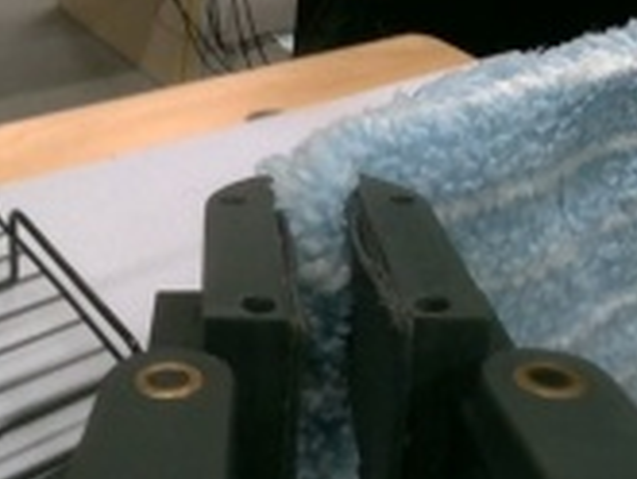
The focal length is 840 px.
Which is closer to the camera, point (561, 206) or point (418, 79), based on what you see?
point (561, 206)

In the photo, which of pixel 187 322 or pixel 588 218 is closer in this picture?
pixel 187 322

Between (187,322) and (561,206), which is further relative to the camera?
(561,206)

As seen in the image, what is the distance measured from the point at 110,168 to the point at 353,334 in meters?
0.42

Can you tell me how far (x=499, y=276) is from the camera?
129 millimetres

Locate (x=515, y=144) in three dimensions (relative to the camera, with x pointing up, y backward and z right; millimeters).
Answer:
(14, -125, 28)

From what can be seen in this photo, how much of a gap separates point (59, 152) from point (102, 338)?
0.721 feet

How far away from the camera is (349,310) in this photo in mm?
99

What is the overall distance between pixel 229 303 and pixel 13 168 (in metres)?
0.46

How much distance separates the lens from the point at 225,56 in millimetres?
1896

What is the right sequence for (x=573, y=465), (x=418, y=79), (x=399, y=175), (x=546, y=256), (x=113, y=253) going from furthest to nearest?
(x=418, y=79) → (x=113, y=253) → (x=546, y=256) → (x=399, y=175) → (x=573, y=465)

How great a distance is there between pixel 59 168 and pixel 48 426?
0.23m

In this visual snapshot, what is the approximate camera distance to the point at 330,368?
9.9 centimetres

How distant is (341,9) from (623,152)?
1.49m

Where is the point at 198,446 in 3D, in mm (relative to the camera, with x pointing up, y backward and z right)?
(-16, -63, -9)

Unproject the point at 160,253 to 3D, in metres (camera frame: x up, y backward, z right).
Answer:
(-0.007, -0.432, -0.084)

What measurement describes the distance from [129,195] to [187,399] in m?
0.42

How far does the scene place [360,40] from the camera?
163.4 centimetres

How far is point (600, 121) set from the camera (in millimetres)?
140

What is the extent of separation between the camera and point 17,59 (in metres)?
1.87

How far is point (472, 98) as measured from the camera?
0.405ft

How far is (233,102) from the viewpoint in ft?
2.04

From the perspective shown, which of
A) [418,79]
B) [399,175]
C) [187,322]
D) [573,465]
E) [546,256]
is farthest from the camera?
[418,79]
